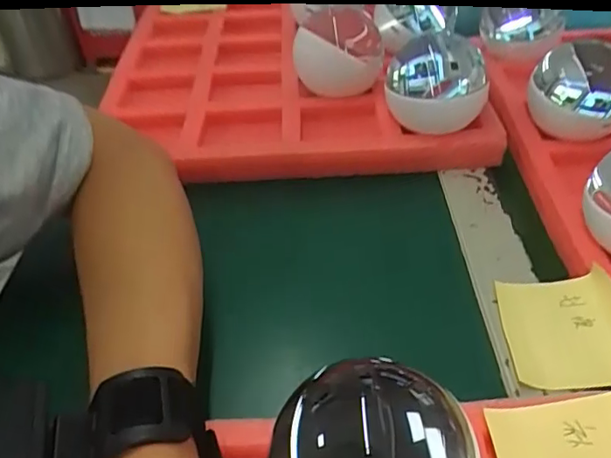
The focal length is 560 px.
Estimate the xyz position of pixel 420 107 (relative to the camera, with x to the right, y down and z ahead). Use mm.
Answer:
(79, -84, 384)

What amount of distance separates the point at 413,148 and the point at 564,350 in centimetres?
18.1

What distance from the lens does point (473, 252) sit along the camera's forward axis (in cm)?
36.0

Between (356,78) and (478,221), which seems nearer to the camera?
(478,221)

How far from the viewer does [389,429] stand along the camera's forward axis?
0.628 feet

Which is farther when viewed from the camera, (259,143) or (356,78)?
(259,143)

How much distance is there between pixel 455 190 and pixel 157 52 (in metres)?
0.318

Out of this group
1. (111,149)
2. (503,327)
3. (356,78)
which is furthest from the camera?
(356,78)

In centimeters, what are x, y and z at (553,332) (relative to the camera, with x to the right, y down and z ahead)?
(13.9, 5.8, 30.9)

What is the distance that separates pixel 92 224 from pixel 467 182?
10.69 inches

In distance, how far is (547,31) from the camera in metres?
0.506

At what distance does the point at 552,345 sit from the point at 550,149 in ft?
0.596

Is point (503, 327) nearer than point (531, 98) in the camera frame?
Yes

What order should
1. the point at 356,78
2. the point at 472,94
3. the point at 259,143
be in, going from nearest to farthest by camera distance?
1. the point at 472,94
2. the point at 356,78
3. the point at 259,143

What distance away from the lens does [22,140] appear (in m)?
0.298

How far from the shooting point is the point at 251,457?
0.249m

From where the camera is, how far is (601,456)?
0.765 feet

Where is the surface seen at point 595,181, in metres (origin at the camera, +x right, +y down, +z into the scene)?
(0.179, -0.029, 0.339)

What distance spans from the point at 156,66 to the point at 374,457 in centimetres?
48.0

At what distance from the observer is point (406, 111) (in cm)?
38.8

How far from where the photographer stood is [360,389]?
0.665ft

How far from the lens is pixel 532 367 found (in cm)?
29.0

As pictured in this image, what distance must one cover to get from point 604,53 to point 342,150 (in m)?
0.241
